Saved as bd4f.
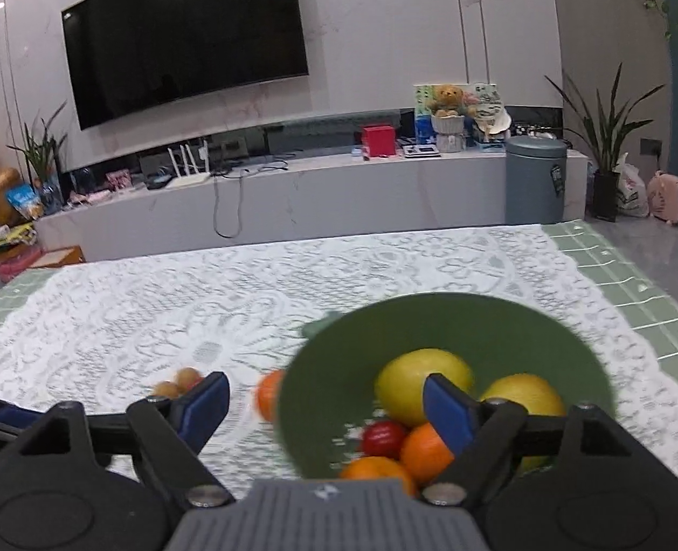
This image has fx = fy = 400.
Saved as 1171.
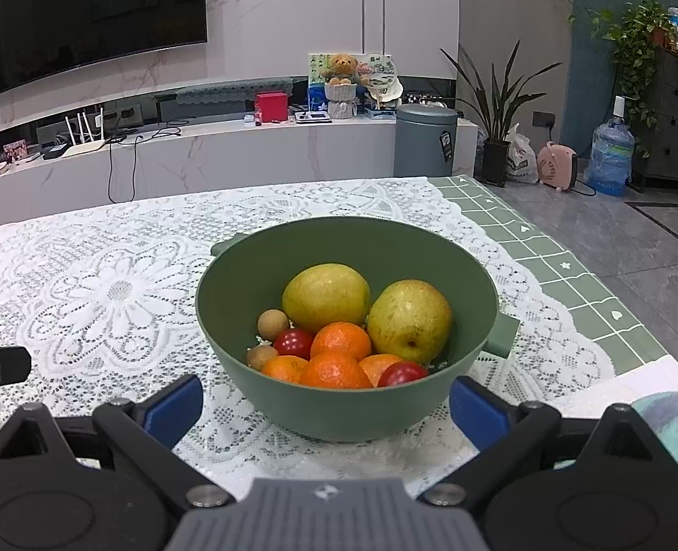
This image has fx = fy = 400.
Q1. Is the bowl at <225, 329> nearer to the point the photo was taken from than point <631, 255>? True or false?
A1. True

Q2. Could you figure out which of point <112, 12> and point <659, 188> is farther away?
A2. point <659, 188>

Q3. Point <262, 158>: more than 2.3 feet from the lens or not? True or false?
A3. True

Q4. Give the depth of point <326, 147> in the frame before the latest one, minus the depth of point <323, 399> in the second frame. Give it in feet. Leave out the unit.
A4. 5.5

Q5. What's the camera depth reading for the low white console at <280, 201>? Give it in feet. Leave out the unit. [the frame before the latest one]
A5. 5.5

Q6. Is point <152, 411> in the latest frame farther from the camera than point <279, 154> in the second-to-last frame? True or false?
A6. False

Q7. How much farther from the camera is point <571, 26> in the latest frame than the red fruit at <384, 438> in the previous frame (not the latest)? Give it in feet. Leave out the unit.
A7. 4.8

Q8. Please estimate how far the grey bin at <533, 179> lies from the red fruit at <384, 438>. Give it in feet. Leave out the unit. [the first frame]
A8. 4.5

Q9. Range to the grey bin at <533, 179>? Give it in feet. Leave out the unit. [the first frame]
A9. 4.4

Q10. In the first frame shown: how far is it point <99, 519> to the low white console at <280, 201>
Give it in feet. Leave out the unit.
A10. 5.5

